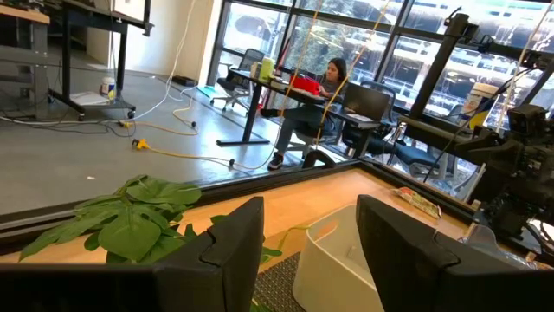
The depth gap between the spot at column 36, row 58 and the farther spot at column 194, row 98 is 2.2 m.
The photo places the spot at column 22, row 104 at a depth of 2.5 m.
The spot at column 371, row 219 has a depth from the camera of 0.1 m.
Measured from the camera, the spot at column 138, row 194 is 0.2 m away.
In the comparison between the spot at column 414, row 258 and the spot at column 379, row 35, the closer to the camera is the spot at column 414, row 258.
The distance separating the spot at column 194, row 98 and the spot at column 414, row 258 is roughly 4.7 m.
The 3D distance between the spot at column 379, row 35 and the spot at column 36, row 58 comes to 3.4 m.
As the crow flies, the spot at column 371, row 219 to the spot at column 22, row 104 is 3.4 m.
